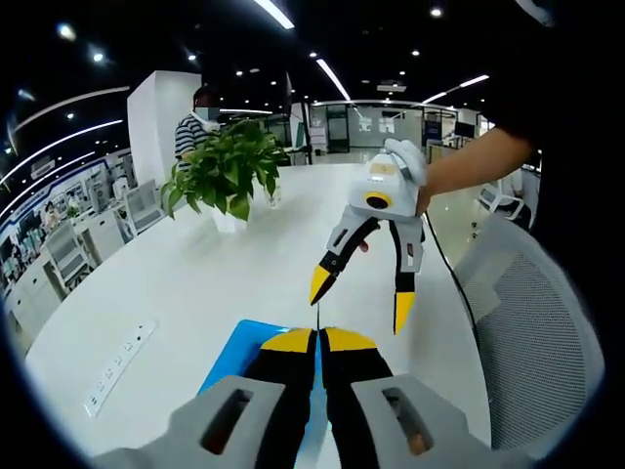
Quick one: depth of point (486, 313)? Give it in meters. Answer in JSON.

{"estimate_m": 0.270}

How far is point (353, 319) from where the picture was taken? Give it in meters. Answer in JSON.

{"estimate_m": 0.318}

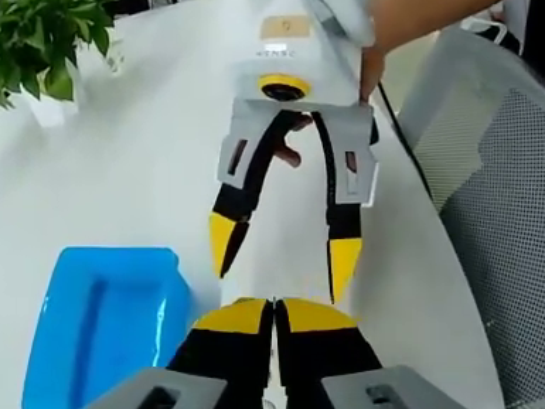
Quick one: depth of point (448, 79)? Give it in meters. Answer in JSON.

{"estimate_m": 0.297}

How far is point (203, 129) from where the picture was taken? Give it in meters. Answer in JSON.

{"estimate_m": 0.422}

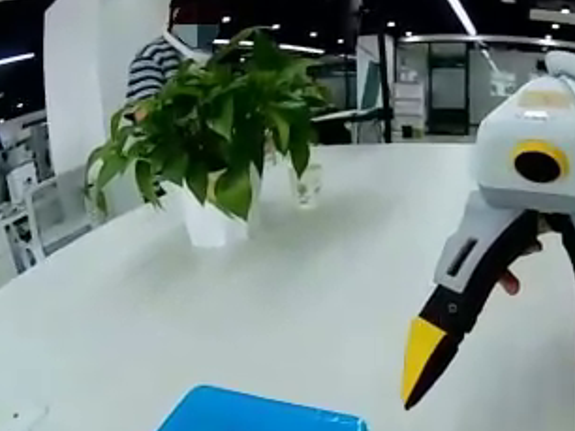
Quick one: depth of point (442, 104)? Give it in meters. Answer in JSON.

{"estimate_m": 5.942}

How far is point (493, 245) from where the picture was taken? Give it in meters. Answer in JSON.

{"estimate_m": 0.198}

